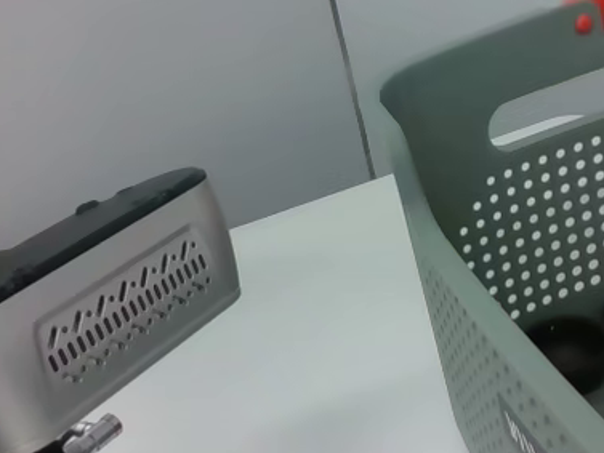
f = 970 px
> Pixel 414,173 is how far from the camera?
37.9 cm
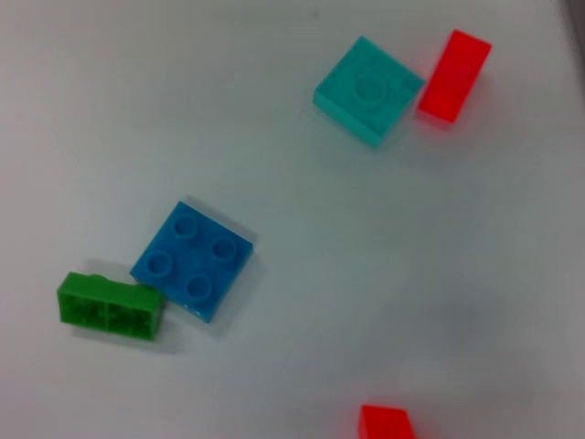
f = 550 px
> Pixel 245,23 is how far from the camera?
22.9 cm
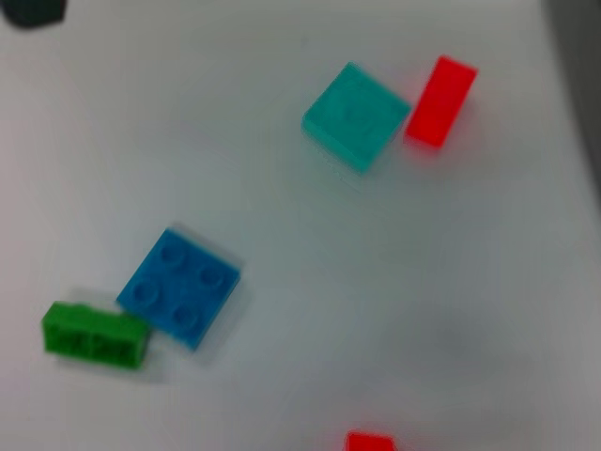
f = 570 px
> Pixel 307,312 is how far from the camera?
20.5 cm
